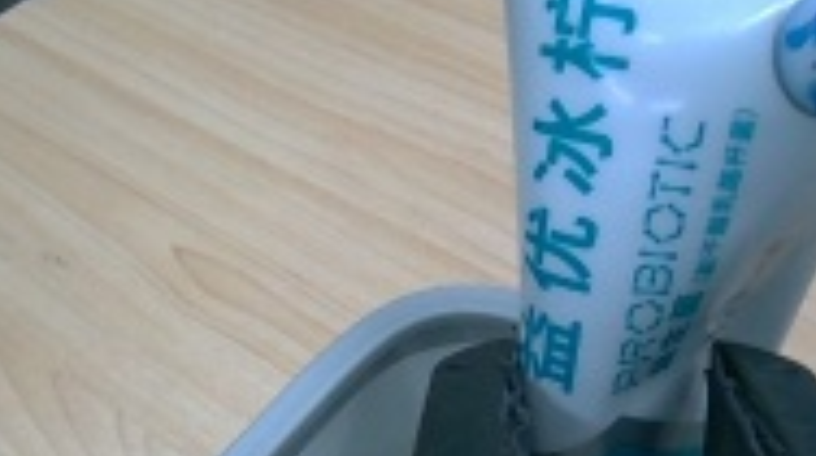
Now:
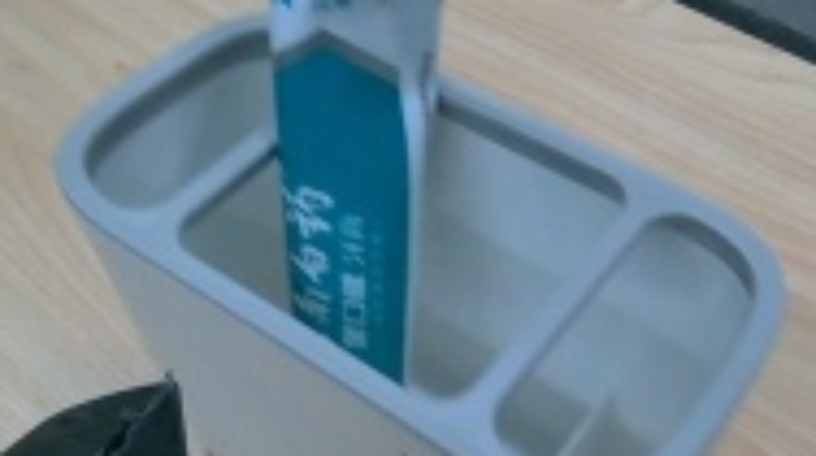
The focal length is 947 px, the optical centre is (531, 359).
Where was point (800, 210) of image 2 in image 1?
out of view
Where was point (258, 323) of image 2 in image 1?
out of view
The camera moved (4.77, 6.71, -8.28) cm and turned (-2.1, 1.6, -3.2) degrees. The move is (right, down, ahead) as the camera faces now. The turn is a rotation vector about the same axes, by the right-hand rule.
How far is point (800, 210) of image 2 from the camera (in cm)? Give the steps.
Same point in image 1: out of view, so can't triangulate
Estimated depth ≈ 35.6 cm
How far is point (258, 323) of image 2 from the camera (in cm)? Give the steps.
Same point in image 1: out of view, so can't triangulate
Estimated depth ≈ 17.7 cm
